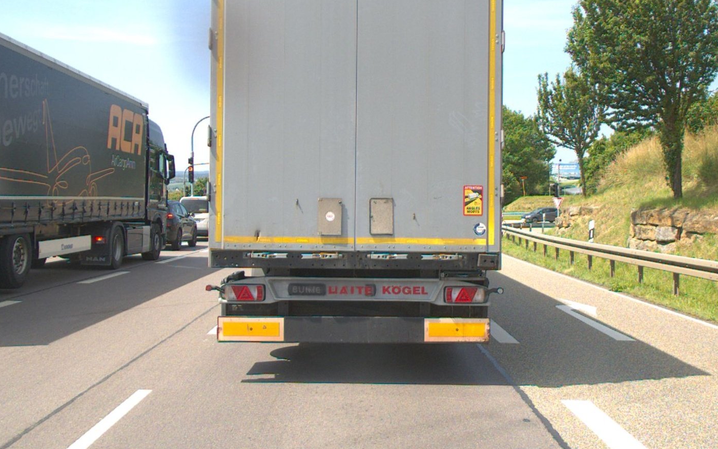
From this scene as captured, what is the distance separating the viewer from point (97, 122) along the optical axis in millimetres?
17553

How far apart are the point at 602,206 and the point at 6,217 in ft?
78.7

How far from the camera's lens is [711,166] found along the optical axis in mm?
24862

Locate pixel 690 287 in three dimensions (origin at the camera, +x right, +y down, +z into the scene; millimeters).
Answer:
(6828, 1232, 17029)

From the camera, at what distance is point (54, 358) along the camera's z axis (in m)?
8.32

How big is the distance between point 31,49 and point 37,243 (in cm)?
318

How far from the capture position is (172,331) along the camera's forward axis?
1023 cm

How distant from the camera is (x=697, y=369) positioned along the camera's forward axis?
8232mm

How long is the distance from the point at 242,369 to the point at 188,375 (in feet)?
1.63

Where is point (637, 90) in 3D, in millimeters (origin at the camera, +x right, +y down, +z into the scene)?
(7664, -3508, 22651)

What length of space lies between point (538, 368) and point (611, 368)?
75cm

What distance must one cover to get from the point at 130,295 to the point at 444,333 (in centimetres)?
835

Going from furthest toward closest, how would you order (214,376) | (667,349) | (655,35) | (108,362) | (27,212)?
(655,35) → (27,212) → (667,349) → (108,362) → (214,376)

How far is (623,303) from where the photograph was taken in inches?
561

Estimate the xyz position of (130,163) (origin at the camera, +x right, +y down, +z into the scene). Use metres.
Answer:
(-5.53, -1.41, 20.10)

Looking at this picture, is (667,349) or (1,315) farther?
(1,315)

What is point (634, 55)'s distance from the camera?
2084cm

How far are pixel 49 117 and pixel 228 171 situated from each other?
8900 mm

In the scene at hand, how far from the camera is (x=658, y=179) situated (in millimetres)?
29209

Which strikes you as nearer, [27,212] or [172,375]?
[172,375]

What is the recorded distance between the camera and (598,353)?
9.08 m

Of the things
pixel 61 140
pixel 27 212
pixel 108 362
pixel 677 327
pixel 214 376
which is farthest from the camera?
pixel 61 140

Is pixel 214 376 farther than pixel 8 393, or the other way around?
pixel 214 376
